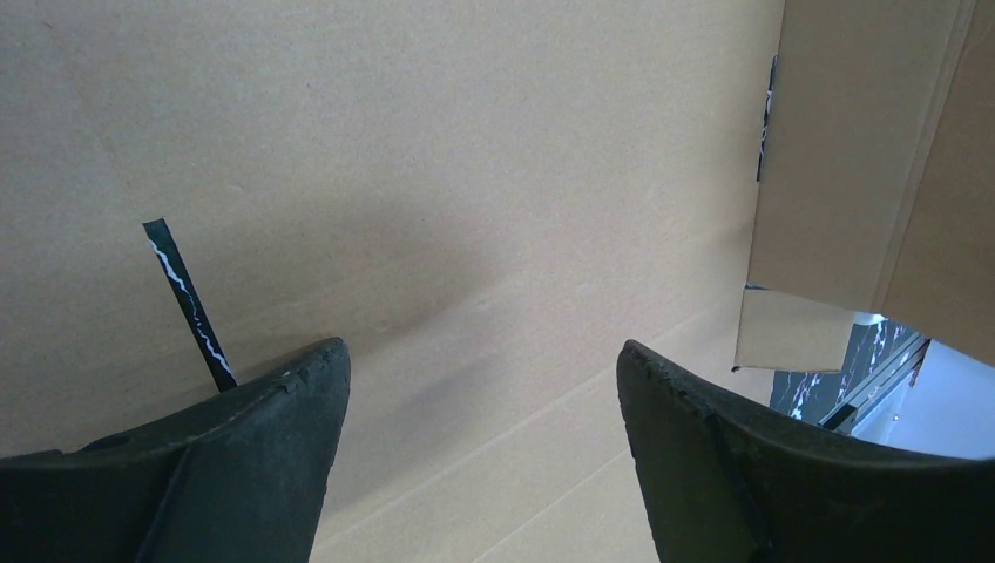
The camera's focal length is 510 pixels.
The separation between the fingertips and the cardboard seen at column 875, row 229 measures 20 centimeters.
